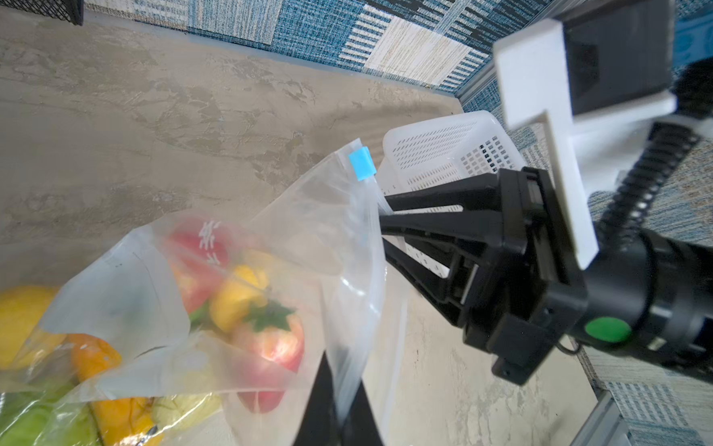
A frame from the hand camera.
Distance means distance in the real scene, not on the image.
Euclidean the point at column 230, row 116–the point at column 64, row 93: 17 centimetres.
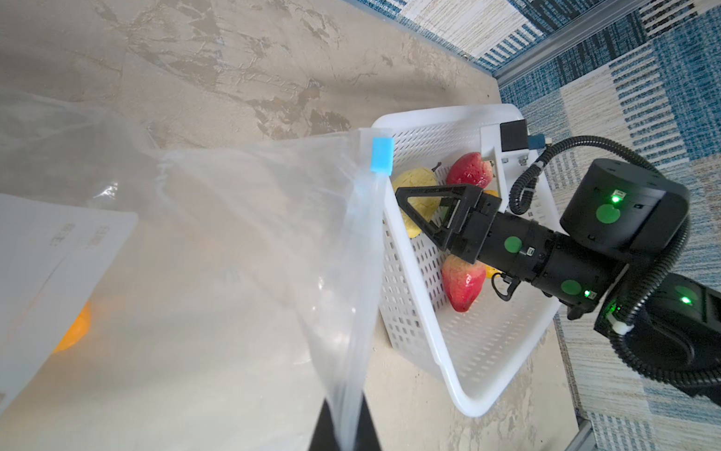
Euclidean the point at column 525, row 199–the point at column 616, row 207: 8 centimetres.
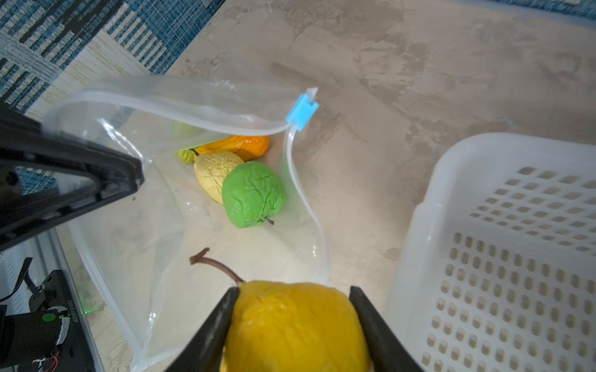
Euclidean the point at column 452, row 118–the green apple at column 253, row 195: 25 centimetres.
